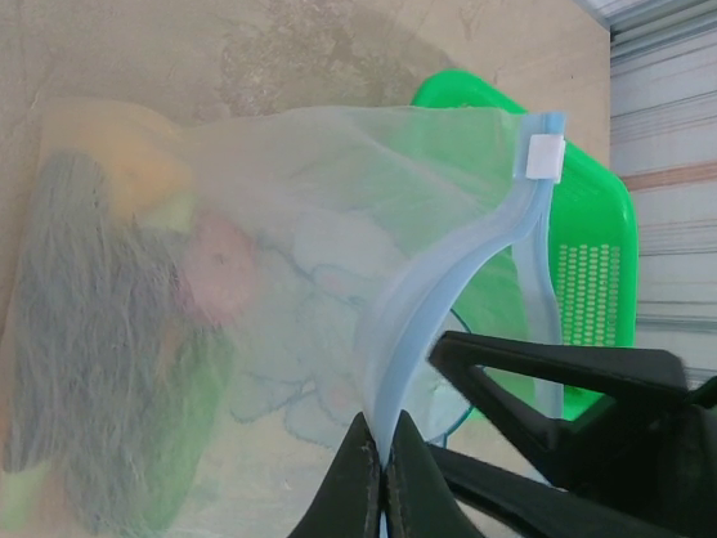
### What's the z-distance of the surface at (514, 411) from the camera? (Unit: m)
I'd say 0.171 m.

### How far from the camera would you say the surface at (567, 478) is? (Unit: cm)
16.9 cm or so.

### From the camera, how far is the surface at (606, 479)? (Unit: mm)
Estimated at 161 mm.

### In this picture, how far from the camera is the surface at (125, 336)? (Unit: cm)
It's roughly 30.9 cm from the lens.

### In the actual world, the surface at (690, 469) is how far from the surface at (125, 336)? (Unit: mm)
Straight line: 291 mm.

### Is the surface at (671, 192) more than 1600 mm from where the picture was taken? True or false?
False.

